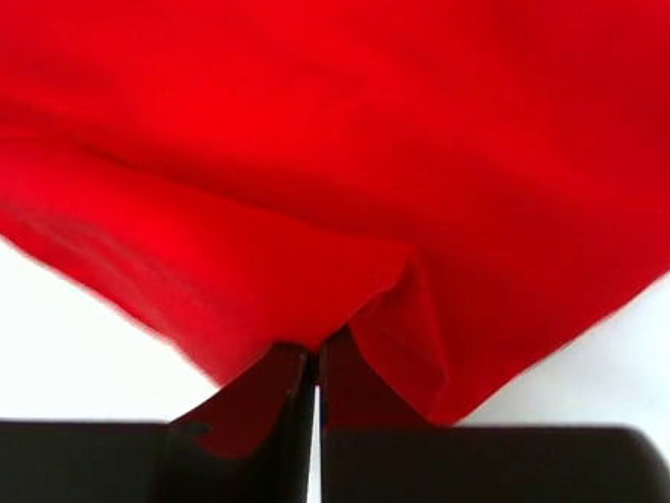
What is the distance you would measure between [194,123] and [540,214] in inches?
5.04

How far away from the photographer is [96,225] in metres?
0.204

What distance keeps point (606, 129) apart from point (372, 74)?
0.257ft

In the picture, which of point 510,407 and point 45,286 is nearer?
point 510,407

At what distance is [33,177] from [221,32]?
8.9 cm

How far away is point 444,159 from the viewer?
199 millimetres

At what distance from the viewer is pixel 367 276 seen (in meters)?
0.179

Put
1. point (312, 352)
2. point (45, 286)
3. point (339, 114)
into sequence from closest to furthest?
point (312, 352), point (339, 114), point (45, 286)

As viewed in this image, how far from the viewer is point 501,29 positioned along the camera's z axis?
7.35 inches

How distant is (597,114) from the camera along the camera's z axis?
0.184 meters

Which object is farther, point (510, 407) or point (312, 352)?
point (510, 407)

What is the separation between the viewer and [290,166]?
21.2 cm

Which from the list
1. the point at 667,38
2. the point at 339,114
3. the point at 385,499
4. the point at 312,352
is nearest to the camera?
the point at 385,499

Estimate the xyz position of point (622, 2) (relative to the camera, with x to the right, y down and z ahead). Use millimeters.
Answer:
(87, -76, 175)

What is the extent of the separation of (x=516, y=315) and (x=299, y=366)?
12.2cm

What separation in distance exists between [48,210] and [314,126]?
10.1 centimetres

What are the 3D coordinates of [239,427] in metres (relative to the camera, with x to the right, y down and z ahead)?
(-0.012, 0.023, 0.076)

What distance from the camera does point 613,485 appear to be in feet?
0.102

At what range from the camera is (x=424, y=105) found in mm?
198

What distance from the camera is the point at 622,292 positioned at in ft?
0.643

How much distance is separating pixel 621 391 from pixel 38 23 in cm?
26.0

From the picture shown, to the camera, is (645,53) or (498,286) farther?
(498,286)

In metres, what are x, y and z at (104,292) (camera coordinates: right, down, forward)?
(-0.094, 0.017, 0.240)
